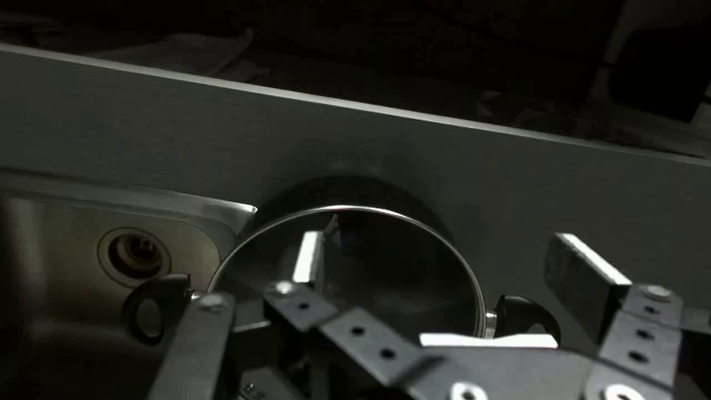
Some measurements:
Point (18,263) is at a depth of 63 centimetres.
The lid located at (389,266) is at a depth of 47 centimetres.
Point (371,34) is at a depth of 58 centimetres.
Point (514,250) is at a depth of 46 centimetres.
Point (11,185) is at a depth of 42 centimetres.
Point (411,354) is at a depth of 8 centimetres.
